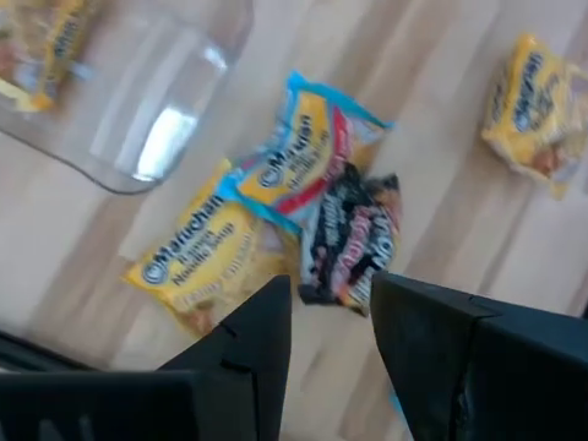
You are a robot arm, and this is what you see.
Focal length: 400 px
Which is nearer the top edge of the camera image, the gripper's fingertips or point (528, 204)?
Point (528, 204)

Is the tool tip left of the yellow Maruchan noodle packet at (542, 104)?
Yes

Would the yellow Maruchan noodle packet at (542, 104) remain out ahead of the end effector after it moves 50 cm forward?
No

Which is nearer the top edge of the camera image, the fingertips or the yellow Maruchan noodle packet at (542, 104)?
The yellow Maruchan noodle packet at (542, 104)

